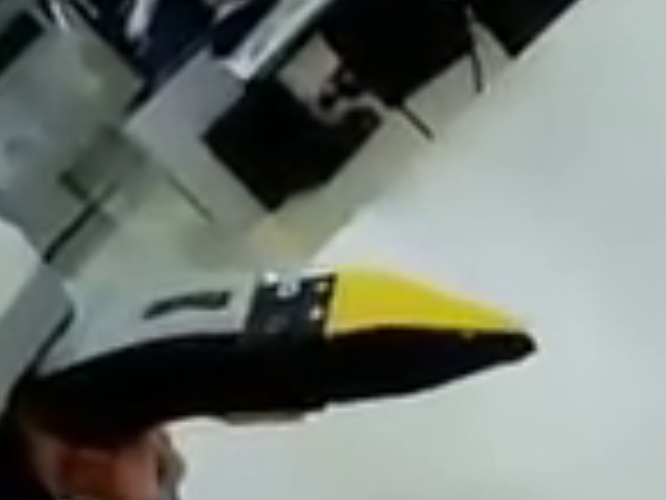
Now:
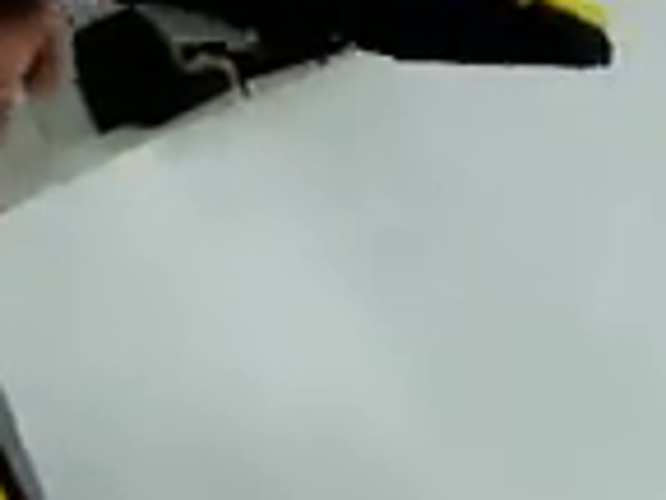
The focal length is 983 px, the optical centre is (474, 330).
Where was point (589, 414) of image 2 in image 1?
out of view
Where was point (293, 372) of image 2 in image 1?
[640, 387]
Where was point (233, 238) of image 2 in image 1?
[503, 273]
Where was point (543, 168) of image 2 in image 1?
out of view
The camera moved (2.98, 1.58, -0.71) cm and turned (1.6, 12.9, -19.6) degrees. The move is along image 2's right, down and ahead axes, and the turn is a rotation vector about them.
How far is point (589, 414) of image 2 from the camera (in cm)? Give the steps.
In image 1: out of view, so can't triangulate
Depth: about 23.7 cm
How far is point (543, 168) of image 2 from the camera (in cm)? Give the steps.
In image 1: out of view, so can't triangulate
Depth: about 37.2 cm
